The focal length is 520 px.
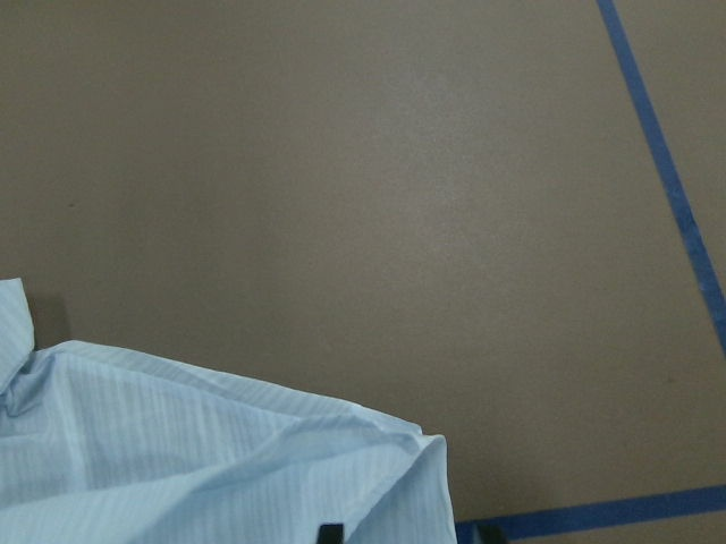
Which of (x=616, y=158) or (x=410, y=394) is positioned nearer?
(x=410, y=394)

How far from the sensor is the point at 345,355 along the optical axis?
0.835 ft

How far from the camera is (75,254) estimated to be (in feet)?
0.913

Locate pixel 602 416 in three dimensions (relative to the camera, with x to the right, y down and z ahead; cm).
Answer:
(11.0, 6.7, 24.1)

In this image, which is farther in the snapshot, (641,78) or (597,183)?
(641,78)

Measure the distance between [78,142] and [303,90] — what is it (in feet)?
0.437

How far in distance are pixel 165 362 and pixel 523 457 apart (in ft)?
0.572

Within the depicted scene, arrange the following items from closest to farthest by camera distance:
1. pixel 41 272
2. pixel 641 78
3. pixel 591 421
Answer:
pixel 591 421 → pixel 41 272 → pixel 641 78

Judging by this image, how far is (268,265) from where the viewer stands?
10.72 inches

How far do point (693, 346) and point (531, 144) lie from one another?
0.132m

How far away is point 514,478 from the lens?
0.764ft

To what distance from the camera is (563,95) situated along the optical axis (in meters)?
0.303

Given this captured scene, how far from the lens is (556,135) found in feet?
0.965

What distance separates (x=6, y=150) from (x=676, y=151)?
379 mm

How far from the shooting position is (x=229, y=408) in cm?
24.6

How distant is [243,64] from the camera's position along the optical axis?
12.54 inches

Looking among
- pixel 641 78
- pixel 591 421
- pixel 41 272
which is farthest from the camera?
pixel 641 78

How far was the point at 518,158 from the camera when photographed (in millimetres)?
290

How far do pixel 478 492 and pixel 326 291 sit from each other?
0.384 ft

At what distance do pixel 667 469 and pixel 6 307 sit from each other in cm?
32.2

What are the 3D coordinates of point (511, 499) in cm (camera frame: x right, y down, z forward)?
(6.4, 10.1, 23.0)

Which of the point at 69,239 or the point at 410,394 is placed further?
the point at 69,239

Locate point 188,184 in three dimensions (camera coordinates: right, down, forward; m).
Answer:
(-0.097, -0.048, 0.291)
